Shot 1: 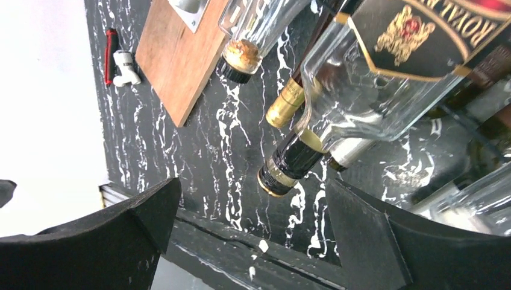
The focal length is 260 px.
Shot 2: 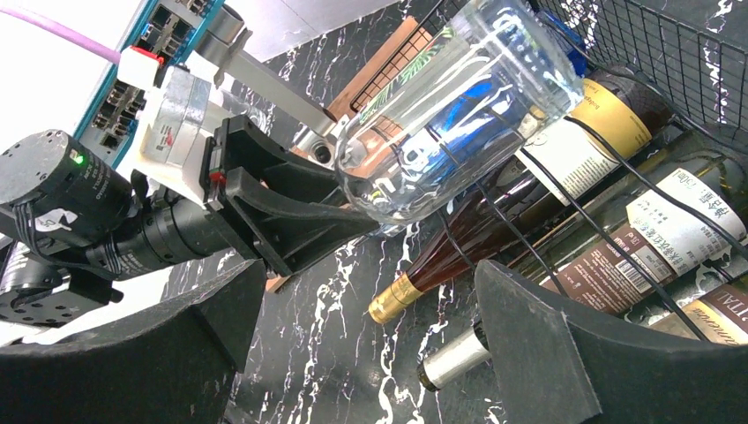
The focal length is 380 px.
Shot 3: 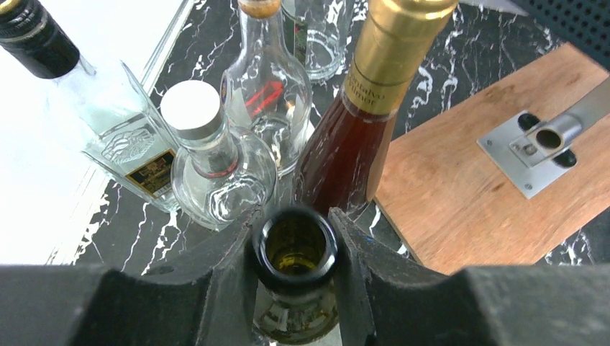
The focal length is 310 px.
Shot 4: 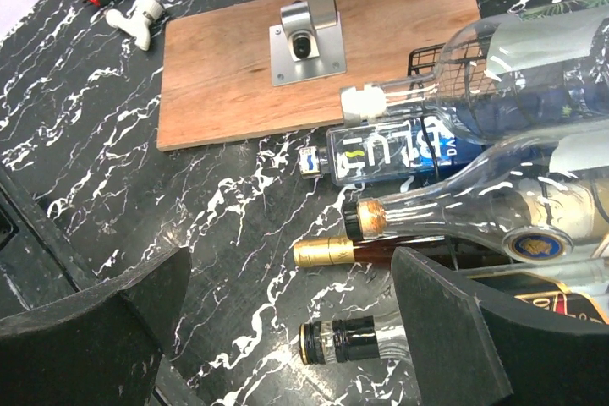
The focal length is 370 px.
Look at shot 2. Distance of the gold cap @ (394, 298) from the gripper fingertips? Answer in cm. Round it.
26
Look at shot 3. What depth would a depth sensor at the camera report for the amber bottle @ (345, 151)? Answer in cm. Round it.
19
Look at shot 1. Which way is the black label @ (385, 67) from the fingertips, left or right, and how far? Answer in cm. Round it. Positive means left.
-6
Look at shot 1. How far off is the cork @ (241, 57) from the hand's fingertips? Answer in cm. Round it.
10
